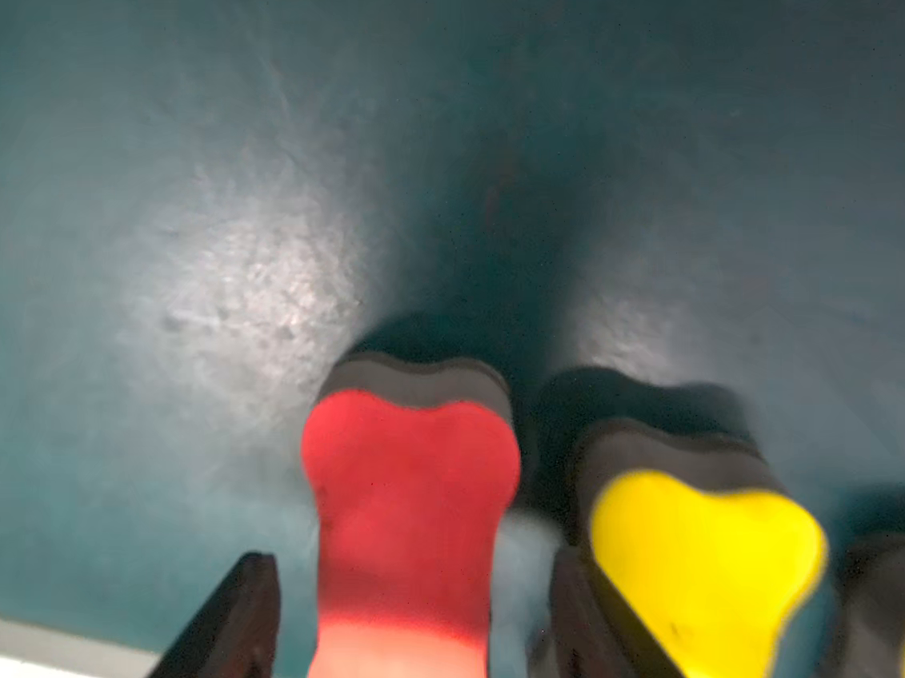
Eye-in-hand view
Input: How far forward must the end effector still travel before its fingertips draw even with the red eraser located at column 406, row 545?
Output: 6 mm along the approach axis.
